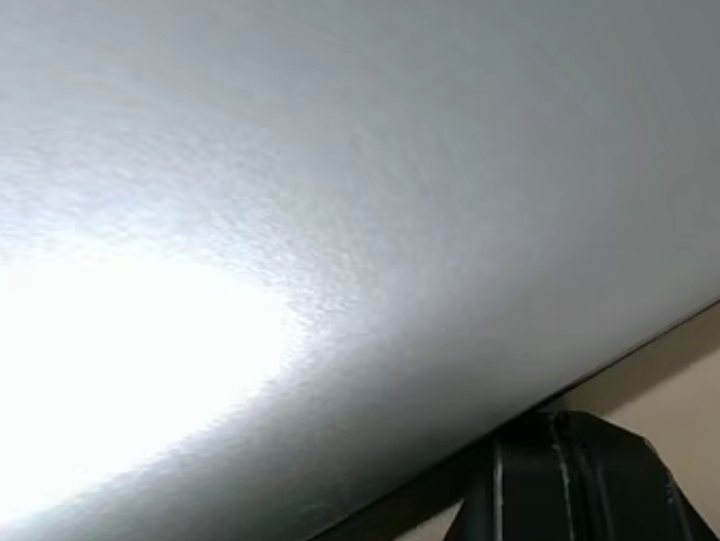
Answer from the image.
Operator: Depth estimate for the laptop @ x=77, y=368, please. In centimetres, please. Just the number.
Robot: 8.2
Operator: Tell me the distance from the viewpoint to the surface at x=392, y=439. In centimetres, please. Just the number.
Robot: 8.4
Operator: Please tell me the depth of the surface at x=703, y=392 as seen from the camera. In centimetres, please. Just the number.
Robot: 9.5
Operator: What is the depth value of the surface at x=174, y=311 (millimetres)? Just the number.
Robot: 83
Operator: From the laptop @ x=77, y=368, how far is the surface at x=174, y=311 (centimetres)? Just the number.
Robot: 1.0
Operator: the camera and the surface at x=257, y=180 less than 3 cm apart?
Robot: Nope.
